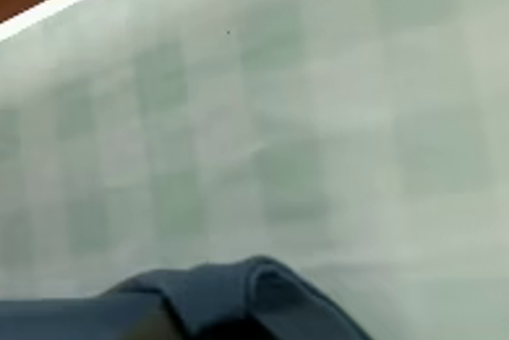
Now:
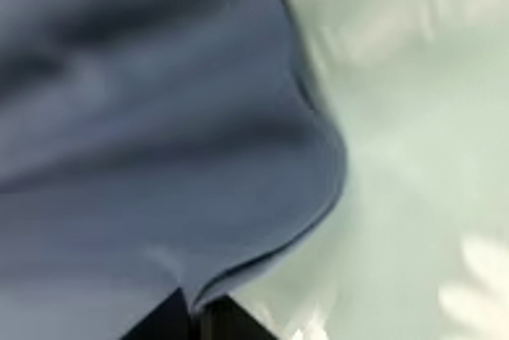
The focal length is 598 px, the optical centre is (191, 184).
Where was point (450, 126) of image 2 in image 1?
out of view
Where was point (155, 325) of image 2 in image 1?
on the gripper
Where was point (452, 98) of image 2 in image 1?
out of view
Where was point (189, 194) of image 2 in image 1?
out of view
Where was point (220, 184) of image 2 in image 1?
out of view
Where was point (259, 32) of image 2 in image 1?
out of view
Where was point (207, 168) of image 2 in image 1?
out of view
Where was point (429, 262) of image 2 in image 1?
out of view
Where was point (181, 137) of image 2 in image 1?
out of view
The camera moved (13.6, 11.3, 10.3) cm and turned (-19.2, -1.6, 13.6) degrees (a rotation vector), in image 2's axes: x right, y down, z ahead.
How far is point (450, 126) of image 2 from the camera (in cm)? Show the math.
In image 1: out of view, so can't triangulate
Depth ≈ 19.4 cm
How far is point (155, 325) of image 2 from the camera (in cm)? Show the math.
In image 1: it moves with the camera, so can't triangulate
Depth ≈ 15.7 cm
